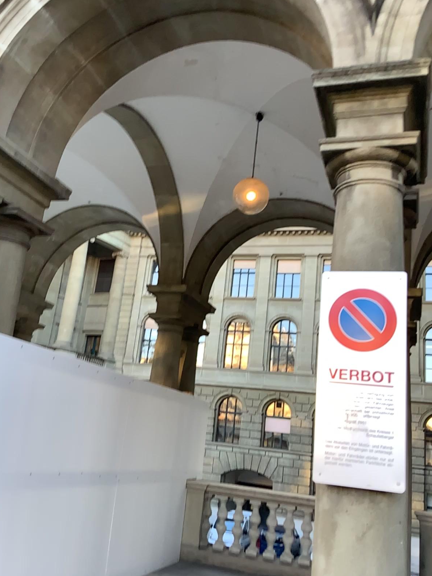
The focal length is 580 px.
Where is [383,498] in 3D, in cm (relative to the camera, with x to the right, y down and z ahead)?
(76, 95, 266)

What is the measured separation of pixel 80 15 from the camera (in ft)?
14.6

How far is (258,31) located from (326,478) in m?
3.47

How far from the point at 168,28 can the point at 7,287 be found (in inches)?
99.4

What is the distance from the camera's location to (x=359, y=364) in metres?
2.76

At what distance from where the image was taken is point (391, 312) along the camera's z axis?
276cm

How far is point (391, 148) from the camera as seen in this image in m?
3.07

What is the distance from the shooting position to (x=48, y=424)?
16.0 ft

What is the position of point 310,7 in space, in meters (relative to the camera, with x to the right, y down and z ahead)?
(0.59, -1.77, 3.59)

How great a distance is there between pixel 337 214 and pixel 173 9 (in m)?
2.57

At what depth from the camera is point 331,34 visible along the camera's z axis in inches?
131

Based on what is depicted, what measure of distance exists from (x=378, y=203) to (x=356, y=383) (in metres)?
0.98

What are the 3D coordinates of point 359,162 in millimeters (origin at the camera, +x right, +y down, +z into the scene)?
(776, -682, 3122)

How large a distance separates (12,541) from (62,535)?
0.60 metres

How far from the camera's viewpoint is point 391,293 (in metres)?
2.78

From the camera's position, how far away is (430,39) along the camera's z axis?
376 centimetres

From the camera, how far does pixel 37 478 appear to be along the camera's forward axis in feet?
15.5

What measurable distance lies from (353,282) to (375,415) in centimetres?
64
